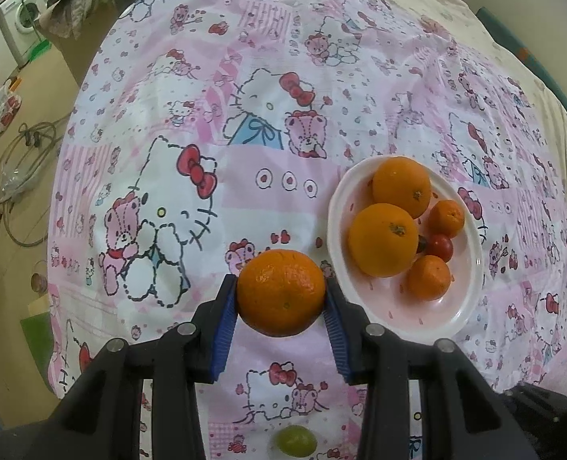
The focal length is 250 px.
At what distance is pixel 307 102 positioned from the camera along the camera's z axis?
0.814ft

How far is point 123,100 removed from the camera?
0.684ft

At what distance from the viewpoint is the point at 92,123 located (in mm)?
199

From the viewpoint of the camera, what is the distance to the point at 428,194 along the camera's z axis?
0.204 metres

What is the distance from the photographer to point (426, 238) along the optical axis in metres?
0.233

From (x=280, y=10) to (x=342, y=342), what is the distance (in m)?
0.471

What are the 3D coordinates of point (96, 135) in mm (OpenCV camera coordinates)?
(-211, -104, 203)

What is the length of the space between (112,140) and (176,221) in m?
0.128

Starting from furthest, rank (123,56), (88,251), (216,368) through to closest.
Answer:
(123,56), (88,251), (216,368)

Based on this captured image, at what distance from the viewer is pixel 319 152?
0.767 feet

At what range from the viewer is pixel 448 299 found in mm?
213

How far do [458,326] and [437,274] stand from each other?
6.2cm

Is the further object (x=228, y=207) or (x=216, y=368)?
(x=228, y=207)

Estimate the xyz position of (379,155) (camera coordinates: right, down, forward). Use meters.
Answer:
(0.107, -0.082, 0.249)

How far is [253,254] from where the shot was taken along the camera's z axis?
19.8cm

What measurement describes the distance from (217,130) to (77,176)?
166 millimetres

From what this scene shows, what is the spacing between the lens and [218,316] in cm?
8.7

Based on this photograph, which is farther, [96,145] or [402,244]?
[96,145]

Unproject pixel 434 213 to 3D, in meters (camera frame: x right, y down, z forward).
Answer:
(0.164, -0.017, 0.231)

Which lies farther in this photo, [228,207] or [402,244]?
[228,207]

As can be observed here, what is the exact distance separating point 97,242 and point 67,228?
0.075 metres

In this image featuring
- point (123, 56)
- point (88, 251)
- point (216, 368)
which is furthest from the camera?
point (123, 56)
